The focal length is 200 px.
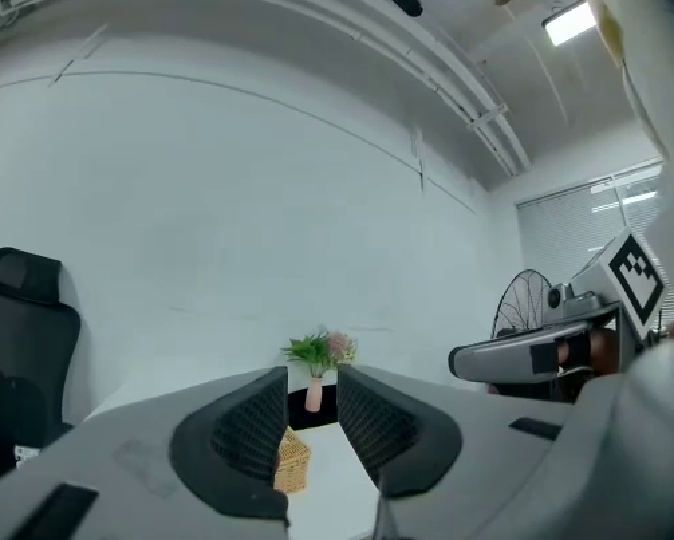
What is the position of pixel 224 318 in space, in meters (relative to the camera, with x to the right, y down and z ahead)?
(-0.397, 0.176, 0.641)

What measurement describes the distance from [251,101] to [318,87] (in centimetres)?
49.0

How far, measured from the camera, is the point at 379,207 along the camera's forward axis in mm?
1106

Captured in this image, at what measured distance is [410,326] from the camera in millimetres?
1118

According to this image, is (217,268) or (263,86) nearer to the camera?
(217,268)

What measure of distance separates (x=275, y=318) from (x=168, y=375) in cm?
44.9

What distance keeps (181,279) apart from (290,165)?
0.671 m

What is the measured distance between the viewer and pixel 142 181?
0.516 metres

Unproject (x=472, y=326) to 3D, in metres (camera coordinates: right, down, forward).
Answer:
(1.135, 0.463, 1.536)

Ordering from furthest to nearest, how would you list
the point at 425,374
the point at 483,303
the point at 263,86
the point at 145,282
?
the point at 483,303
the point at 425,374
the point at 263,86
the point at 145,282

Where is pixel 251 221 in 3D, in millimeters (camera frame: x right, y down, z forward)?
(-333, -191, 732)

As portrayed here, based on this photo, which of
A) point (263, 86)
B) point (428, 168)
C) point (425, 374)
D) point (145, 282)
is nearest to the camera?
point (145, 282)

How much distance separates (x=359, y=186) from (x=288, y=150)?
1.359ft

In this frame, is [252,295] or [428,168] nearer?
[252,295]

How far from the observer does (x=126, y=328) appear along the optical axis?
45.3 centimetres

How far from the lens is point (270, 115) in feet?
2.694

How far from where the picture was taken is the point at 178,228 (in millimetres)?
586

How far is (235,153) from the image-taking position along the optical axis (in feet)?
2.361

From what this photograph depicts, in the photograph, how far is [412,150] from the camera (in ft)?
4.575

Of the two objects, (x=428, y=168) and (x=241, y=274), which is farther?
(x=428, y=168)

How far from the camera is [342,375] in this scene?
10.7cm

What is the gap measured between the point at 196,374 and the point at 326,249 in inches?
28.29

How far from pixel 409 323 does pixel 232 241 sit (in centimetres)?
99.4
